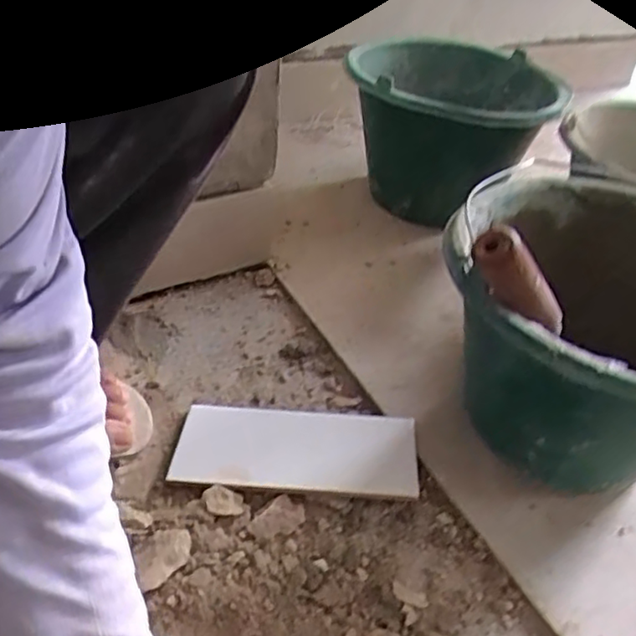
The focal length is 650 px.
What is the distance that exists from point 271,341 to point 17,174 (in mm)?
399

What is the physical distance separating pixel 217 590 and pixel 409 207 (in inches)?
20.33

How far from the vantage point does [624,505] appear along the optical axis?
530 mm

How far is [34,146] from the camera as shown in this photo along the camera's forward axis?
0.883 ft

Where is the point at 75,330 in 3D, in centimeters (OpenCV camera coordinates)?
(-12.2, 0.7, 32.8)

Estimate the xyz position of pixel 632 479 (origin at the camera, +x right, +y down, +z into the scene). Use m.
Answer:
(0.240, 0.124, 0.497)

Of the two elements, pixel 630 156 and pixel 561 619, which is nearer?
pixel 561 619

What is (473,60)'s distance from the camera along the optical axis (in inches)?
34.29

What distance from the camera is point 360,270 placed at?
732 millimetres

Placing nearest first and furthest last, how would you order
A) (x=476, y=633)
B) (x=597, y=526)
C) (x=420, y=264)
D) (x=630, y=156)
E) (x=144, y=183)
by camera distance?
(x=144, y=183)
(x=476, y=633)
(x=597, y=526)
(x=420, y=264)
(x=630, y=156)

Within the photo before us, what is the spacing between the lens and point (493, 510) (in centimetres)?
50.7

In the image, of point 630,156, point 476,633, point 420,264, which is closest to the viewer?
point 476,633

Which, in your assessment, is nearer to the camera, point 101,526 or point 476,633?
point 101,526

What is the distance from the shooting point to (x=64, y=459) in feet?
1.066

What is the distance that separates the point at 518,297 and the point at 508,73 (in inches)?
20.59

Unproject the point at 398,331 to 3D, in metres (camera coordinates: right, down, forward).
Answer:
(0.081, 0.014, 0.654)

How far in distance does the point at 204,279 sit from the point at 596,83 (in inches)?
34.59

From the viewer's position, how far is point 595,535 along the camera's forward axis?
1.635 ft

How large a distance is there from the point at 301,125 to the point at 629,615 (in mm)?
783

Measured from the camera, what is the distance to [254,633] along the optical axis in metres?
0.431

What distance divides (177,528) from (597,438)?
30.4 cm

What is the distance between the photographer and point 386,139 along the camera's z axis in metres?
0.805

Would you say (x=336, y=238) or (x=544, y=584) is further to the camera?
(x=336, y=238)
